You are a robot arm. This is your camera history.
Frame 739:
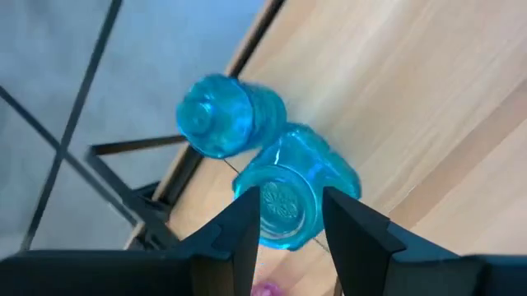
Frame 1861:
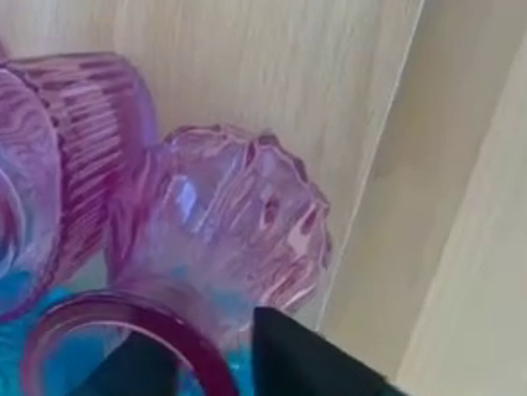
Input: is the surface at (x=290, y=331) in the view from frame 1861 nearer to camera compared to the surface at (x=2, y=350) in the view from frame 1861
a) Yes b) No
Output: a) Yes
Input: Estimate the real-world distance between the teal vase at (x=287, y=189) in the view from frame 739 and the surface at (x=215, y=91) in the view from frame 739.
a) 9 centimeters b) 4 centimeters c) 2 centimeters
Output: a) 9 centimeters
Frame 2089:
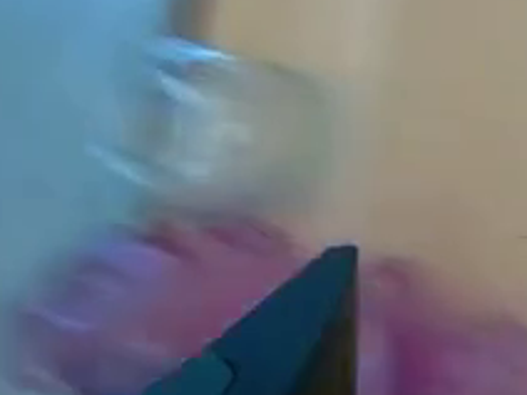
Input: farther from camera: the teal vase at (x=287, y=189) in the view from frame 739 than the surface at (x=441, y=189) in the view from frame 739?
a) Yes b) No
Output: b) No
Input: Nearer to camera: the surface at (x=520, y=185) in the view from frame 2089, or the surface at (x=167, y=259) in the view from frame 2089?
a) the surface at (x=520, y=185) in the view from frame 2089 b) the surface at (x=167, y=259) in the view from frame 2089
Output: a) the surface at (x=520, y=185) in the view from frame 2089
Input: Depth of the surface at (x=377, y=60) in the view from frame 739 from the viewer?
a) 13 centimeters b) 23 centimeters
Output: b) 23 centimeters
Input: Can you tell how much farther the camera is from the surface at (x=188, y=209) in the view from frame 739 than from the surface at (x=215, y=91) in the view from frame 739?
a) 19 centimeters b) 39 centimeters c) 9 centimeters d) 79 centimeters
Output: a) 19 centimeters
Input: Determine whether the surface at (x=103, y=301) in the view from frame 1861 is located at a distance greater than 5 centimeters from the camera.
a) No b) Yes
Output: b) Yes
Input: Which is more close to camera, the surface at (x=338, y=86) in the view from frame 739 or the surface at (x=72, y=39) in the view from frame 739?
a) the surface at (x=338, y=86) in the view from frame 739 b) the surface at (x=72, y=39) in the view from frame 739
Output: a) the surface at (x=338, y=86) in the view from frame 739
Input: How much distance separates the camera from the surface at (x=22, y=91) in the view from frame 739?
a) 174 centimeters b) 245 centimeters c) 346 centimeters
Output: a) 174 centimeters
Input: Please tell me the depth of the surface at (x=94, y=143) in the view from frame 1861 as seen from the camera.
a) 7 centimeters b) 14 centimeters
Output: b) 14 centimeters
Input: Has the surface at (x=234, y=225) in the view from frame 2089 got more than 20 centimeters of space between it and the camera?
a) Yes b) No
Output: a) Yes
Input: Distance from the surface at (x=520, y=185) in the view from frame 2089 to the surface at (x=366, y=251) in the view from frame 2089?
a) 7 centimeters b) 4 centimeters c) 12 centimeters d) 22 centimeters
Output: a) 7 centimeters
